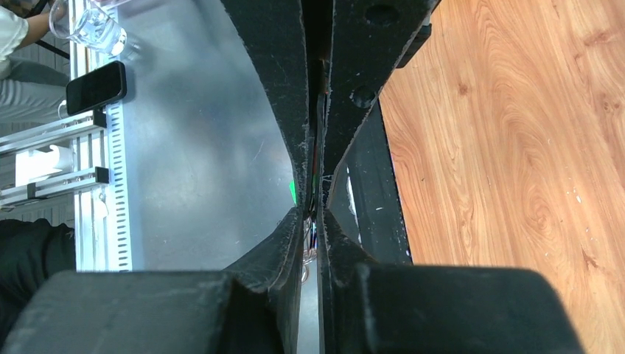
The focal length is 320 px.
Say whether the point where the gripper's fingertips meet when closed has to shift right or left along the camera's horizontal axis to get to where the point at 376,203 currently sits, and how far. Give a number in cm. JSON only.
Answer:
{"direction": "right", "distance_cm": 10.1}

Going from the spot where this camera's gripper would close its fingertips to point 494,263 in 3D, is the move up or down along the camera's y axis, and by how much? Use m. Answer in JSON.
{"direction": "down", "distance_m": 0.096}

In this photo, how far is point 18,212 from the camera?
30.69 inches

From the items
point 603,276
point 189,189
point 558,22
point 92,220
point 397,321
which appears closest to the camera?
point 397,321

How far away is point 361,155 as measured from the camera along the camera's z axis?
466 millimetres

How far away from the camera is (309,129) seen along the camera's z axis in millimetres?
113

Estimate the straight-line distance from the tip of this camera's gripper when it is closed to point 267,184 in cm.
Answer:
35.7

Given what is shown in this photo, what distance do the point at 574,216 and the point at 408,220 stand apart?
0.647ft

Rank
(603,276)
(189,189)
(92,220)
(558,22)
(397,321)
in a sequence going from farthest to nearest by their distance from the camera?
(92,220), (189,189), (558,22), (603,276), (397,321)

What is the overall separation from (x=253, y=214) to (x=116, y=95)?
0.361 m

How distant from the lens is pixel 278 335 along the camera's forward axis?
63mm

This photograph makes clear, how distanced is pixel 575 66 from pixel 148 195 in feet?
2.216

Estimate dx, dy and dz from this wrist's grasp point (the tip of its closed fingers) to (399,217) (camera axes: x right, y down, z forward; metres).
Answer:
(0.133, 0.041, 0.294)

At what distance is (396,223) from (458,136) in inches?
5.85

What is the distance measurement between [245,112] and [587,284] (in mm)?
521

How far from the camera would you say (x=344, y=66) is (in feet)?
0.281

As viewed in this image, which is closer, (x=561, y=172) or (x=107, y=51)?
(x=561, y=172)

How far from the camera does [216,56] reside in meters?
0.559

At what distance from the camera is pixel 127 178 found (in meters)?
0.580

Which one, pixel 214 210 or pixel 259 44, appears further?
pixel 214 210

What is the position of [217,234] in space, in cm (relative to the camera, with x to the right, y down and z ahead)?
(-15.1, 9.7, 51.5)

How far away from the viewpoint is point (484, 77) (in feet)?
1.425

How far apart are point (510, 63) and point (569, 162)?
0.151m

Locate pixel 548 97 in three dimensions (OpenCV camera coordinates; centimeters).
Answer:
(31.4, -10.1, 41.0)

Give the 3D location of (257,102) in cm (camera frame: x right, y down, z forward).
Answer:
(-8.6, -12.0, 52.3)

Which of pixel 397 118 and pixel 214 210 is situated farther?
pixel 214 210

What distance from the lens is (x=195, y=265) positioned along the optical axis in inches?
20.45
